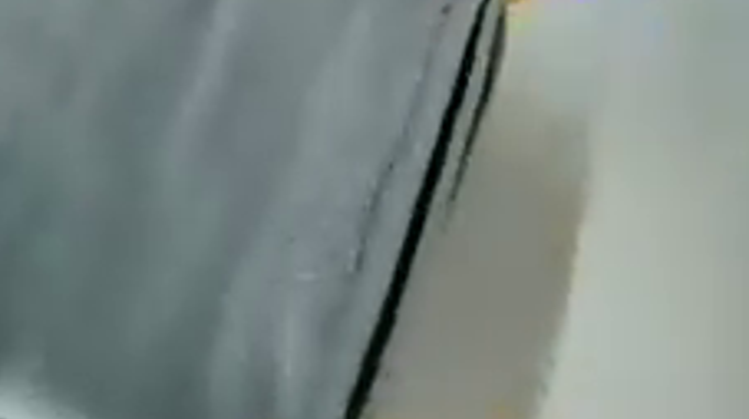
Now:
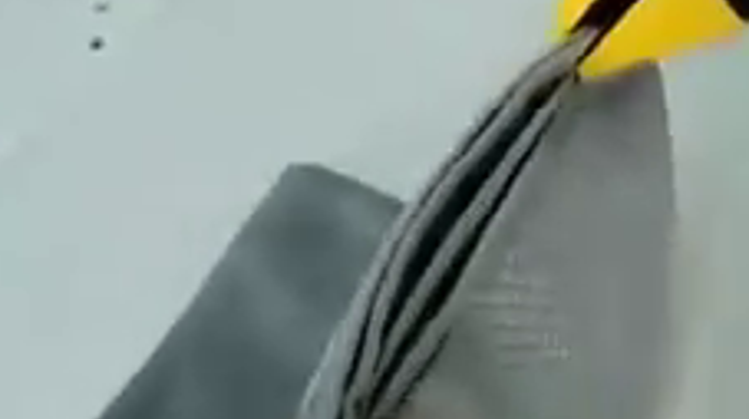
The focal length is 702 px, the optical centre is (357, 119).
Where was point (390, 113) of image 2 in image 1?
out of view
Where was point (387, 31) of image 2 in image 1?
out of view
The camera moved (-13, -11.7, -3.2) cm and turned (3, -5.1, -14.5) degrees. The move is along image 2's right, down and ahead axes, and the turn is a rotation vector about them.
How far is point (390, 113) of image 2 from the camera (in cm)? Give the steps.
Match in image 1: out of view, so can't triangulate
Depth ≈ 37.3 cm
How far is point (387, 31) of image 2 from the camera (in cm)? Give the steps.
Match in image 1: out of view, so can't triangulate
Depth ≈ 41.4 cm
